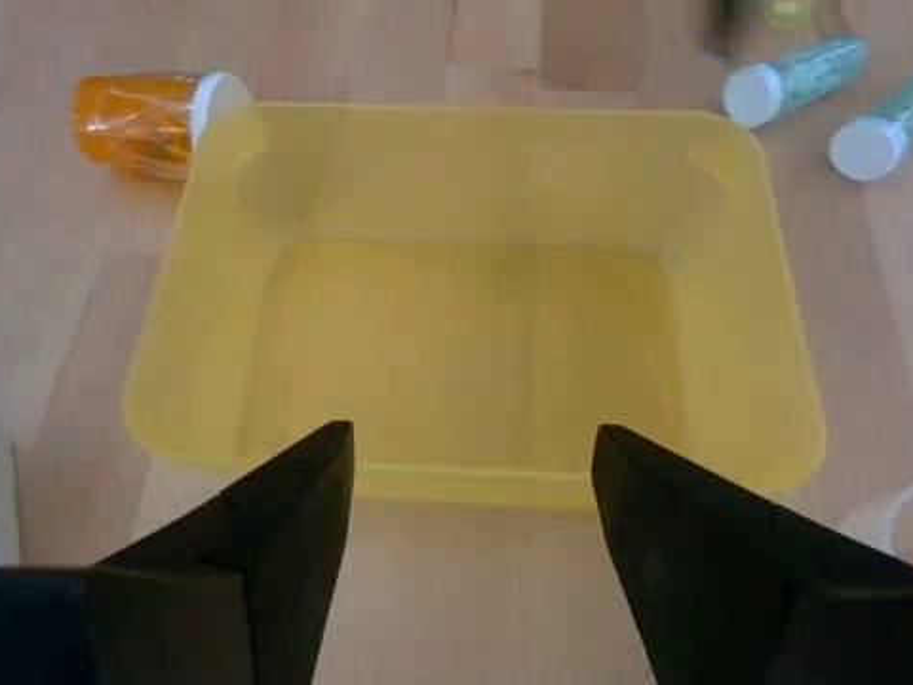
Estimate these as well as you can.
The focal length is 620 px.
How far sideways, vertically and forward or back is the blue-green vial at (777,86) from the tool tip? Answer: Right 0.15 m / up 0.07 m / forward 0.19 m.
Which way should the end effector shift to line up with the white cap at (868,145), left or right? Answer: Right.
Is the yellow plastic bin at (476,278) less than 0.08 m from the gripper's fingertips? (yes/no) Answer: No.
For the white cap at (868,145), give the up-or-down offset from the gripper's boresight in the wrist image. Answer: Up 0.05 m.
